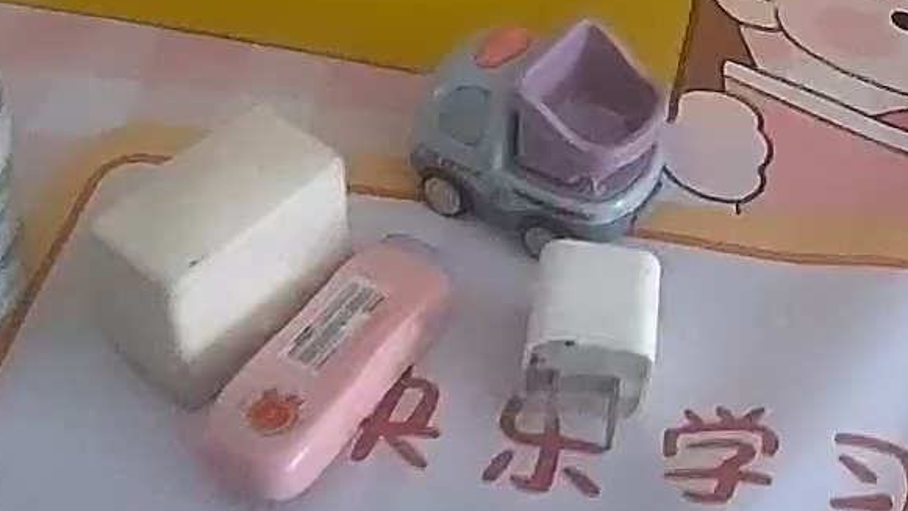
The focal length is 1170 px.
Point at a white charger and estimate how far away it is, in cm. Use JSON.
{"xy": [591, 321], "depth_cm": 24.0}
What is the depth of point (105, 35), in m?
0.335
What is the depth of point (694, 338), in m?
0.270
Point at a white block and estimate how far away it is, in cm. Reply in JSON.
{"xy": [210, 250], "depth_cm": 22.7}
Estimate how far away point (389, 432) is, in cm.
24.9
